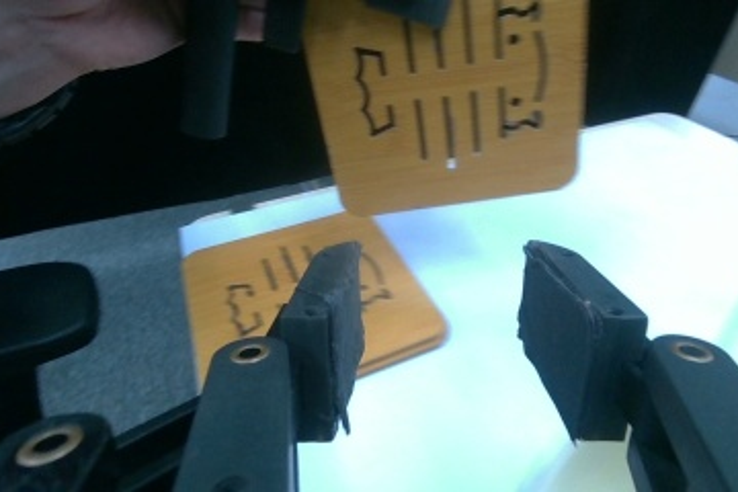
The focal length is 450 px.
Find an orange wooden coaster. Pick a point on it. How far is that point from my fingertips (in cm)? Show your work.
Where the fingertips would meet: pixel (437, 272), depth ≈ 11.2 cm
Orange wooden coaster: pixel (452, 101), depth ≈ 23.8 cm
Ahead = object depth − fingertip depth = 23.8 − 11.2 = 12.6 cm
Right of the fingertips ≈ 1.8 cm
Down from the fingertips ≈ -8.4 cm
Total distance = √(ahead² + right² + down²) = √(12.6² + 1.8² + (-8.4)²) = 15.2 cm
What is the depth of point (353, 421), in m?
0.229
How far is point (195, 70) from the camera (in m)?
0.227
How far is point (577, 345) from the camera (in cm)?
7.7
